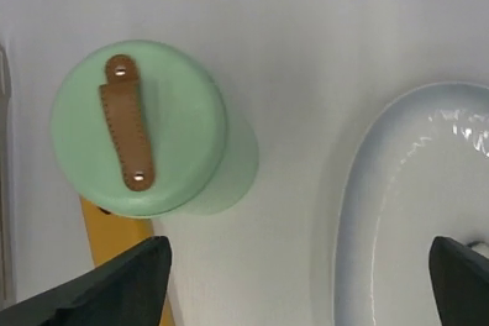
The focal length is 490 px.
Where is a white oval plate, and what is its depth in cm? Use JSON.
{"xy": [453, 162], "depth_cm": 41.6}
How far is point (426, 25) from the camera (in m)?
0.44
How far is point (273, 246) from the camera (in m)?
0.43
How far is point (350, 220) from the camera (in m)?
0.41
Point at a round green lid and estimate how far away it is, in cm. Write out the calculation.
Pixel: (179, 95)
Edge pixels: (60, 89), (215, 166)
Apparent size = √((215 - 60)² + (166 - 89)²) = 173 px
Real size ≈ 10.4 cm
Depth = focal length · real size / apparent size = 490 · 10.4 / 173 = 29.5 cm
